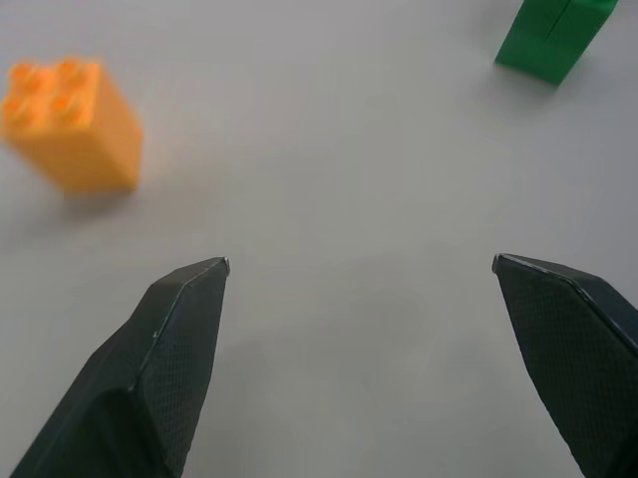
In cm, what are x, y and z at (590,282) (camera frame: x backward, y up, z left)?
(-7.3, -0.8, -5.1)

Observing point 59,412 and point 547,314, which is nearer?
point 59,412

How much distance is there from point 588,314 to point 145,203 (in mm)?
147

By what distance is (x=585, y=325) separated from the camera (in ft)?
0.22

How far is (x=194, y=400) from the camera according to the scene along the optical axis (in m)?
0.07

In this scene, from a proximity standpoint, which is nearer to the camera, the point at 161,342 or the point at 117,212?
the point at 161,342

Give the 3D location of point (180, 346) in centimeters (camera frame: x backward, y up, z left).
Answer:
(-6.7, -1.8, 2.4)

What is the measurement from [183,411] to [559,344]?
2.77 inches

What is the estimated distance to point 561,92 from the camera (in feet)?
0.56

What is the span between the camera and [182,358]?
68 mm

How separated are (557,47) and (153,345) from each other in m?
0.19

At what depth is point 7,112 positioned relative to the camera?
125mm

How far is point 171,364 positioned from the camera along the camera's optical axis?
64mm

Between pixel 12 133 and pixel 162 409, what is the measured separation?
0.373 feet

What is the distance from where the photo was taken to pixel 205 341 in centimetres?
8.1

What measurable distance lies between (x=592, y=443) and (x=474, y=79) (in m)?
0.15

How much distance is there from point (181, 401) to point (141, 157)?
0.409 feet

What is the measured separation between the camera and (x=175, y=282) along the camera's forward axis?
74mm

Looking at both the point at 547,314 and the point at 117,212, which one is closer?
the point at 547,314

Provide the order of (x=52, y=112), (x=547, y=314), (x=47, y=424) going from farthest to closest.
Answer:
(x=52, y=112)
(x=547, y=314)
(x=47, y=424)

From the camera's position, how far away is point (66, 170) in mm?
142

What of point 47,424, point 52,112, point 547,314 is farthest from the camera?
point 52,112

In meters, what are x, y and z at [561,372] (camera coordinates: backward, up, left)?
(-0.073, -0.025, -0.046)
